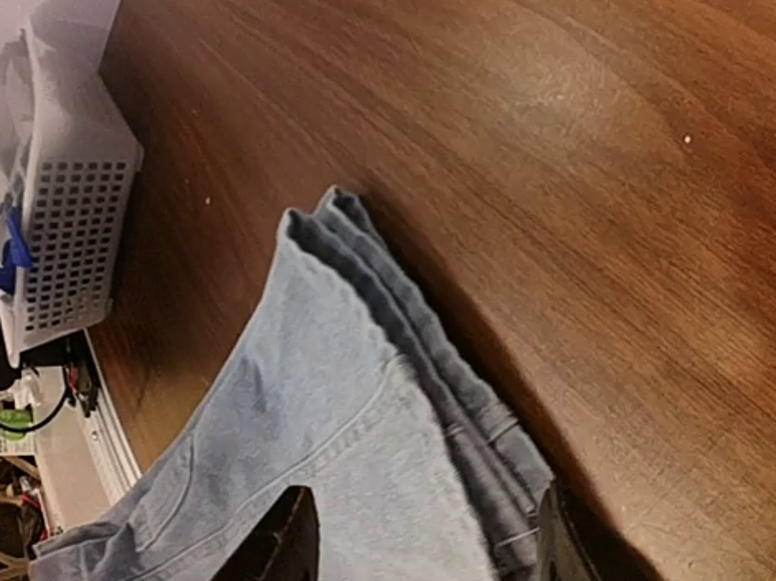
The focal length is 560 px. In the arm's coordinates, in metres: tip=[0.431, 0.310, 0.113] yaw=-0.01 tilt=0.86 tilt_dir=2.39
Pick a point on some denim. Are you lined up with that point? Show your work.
Denim: at (342, 395)
Going straight down, the gripper lands at: (628, 411)
Offset right in the image ~ -0.124 m
Offset up in the image ~ -0.004 m
Image right, in the arm's axes = (cos(yaw), sin(yaw)) = (cos(-0.01), sin(-0.01)) = (1.000, -0.010)
Image up, in the arm's axes = (-sin(yaw), cos(yaw)) = (0.010, 1.000)
Move = offset right * image right + offset up * image up = -0.124 * (1.000, -0.010) + (-0.004) * (0.010, 1.000) = (-0.124, -0.003) m
New position = tip + move = (0.431, 0.310) + (-0.124, -0.003) = (0.307, 0.307) m
Distance to move = sqrt((-0.124)**2 + (-0.003)**2) = 0.124 m
Lined up (within 0.02 m)? 0.124 >= 0.02, so no
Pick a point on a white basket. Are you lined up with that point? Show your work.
White basket: at (68, 155)
Going straight down, the gripper lands at: (628, 411)
Offset right in the image ~ -0.376 m
Offset up in the image ~ 0.142 m
Image right, in the arm's axes = (cos(yaw), sin(yaw)) = (cos(-0.01), sin(-0.01)) = (1.000, -0.010)
Image up, in the arm's axes = (-sin(yaw), cos(yaw)) = (0.010, 1.000)
Move = offset right * image right + offset up * image up = -0.376 * (1.000, -0.010) + 0.142 * (0.010, 1.000) = (-0.375, 0.146) m
New position = tip + move = (0.431, 0.310) + (-0.375, 0.146) = (0.056, 0.456) m
Distance to move = sqrt((-0.375)**2 + 0.146**2) = 0.402 m
Lined up (within 0.02 m)? 0.402 >= 0.02, so no
